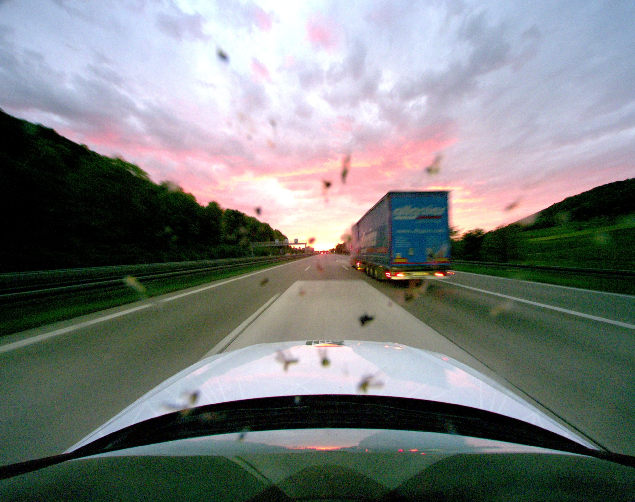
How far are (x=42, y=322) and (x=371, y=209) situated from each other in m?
12.9

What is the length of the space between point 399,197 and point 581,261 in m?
98.6

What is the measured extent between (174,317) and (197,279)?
7990 mm

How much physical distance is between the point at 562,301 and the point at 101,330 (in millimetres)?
11344

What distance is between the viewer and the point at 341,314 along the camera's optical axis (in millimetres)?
5643

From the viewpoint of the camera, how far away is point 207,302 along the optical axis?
294 inches

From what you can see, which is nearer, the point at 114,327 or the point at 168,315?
the point at 114,327

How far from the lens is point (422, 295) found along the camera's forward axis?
26.2 ft

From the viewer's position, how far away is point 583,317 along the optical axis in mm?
5015

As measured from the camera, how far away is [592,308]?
18.7ft

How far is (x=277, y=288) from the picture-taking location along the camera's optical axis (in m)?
10.3

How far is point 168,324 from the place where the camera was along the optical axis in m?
5.18

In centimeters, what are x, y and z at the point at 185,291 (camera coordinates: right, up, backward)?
(-542, -163, -996)

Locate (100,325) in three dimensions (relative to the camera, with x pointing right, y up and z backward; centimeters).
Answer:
(-465, -158, -521)

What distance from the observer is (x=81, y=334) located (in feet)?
15.2

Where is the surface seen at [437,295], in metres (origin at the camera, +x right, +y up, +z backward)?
(4.02, -1.47, -7.86)

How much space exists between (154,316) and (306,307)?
3.69 m

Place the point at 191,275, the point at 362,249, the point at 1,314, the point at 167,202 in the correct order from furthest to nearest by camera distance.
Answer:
the point at 167,202, the point at 362,249, the point at 191,275, the point at 1,314

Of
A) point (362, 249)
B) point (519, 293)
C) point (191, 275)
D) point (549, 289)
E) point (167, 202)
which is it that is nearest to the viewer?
point (519, 293)

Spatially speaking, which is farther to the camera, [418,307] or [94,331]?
[418,307]

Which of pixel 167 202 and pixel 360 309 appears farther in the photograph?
pixel 167 202

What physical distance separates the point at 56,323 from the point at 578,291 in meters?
15.1

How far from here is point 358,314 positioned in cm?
569
